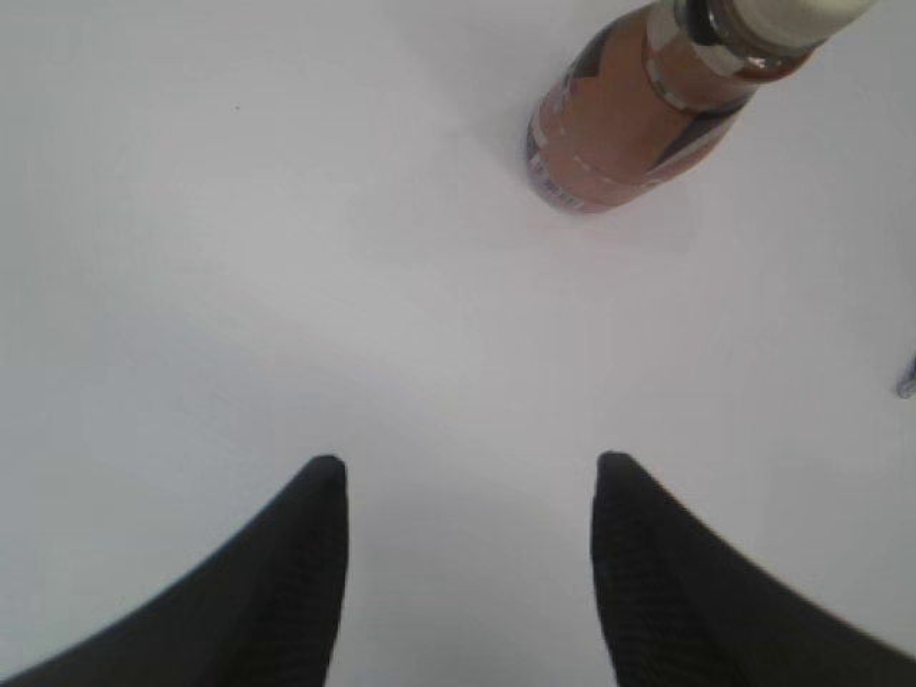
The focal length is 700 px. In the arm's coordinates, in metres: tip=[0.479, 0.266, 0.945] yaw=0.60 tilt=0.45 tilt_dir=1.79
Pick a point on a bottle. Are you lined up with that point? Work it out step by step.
Bottle: pixel (656, 89)
Going straight down, the gripper lands at: (390, 414)
Error right in the image ≈ 0.067 m
Error up in the image ≈ 0.103 m
Image right, in the arm's axes = (cos(yaw), sin(yaw)) = (cos(0.60), sin(0.60)) = (0.825, 0.565)
Image up, in the arm's axes = (-sin(yaw), cos(yaw)) = (-0.565, 0.825)
Move = error right * image right + error up * image up = 0.067 * (0.825, 0.565) + 0.103 * (-0.565, 0.825) = (-0.003, 0.123) m
Target = tip + move = (0.479, 0.266) + (-0.003, 0.123) = (0.476, 0.389) m
Distance to move = sqrt((-0.003)^2 + 0.123^2) = 0.123 m
Lined up (within 0.02 m)? 0.123 >= 0.02, so no
